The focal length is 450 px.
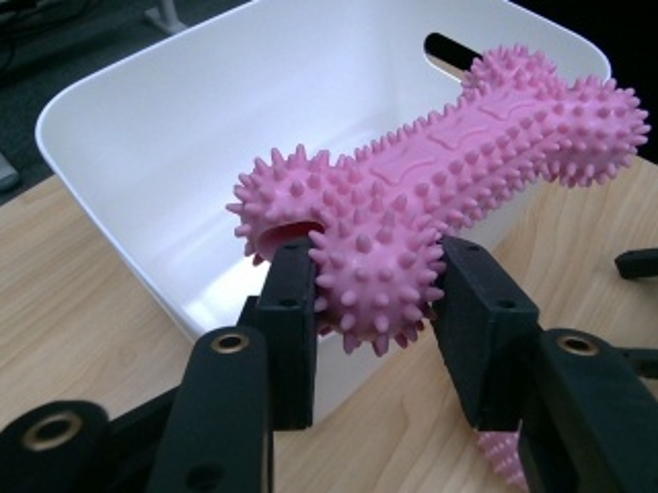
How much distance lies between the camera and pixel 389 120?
1.277ft

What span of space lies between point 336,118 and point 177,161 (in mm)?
145

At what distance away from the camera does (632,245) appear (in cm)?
34.9

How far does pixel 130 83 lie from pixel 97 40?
5.416ft

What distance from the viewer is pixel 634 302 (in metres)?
0.321

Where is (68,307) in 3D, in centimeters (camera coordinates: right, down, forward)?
(-18.0, 4.2, 30.9)

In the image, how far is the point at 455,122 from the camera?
103 mm

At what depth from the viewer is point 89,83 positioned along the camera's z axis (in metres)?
0.216

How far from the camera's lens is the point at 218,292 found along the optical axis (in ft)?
1.026

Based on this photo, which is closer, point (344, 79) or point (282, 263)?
point (282, 263)

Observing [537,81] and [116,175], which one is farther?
[116,175]

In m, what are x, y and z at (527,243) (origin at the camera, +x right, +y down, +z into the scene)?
(0.156, -0.002, 0.349)

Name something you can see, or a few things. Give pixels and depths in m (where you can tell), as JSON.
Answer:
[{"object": "white bin", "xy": [163, 132], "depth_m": 0.265}, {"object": "pink spiky bone toy", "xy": [443, 190], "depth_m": 0.093}, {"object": "slot handle", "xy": [453, 48]}]

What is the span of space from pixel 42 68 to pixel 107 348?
61.95 inches

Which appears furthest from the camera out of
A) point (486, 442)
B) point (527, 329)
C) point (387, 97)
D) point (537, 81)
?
point (387, 97)

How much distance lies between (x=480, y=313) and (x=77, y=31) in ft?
6.390

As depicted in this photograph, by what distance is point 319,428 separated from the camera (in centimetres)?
26.8

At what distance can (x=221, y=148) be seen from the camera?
1.009 feet
